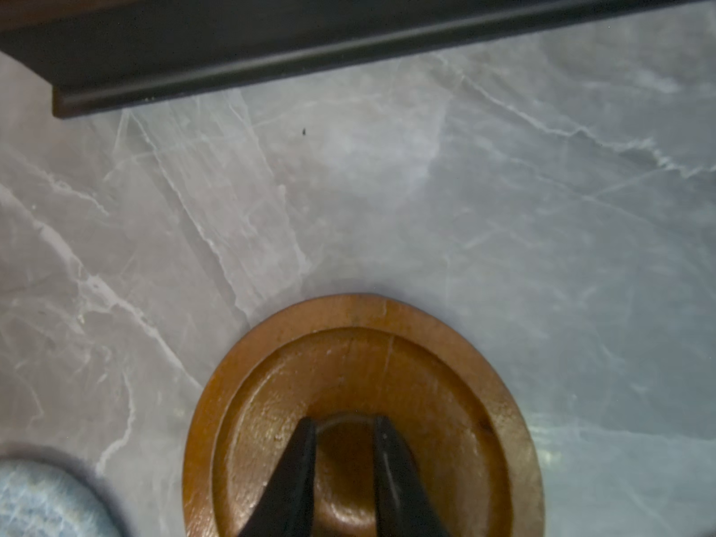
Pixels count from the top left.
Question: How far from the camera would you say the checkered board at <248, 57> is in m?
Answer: 0.107

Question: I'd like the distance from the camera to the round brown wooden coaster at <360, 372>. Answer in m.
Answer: 0.096

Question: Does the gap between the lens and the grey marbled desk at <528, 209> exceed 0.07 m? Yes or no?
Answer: yes

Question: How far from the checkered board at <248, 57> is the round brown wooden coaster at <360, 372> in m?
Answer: 0.112

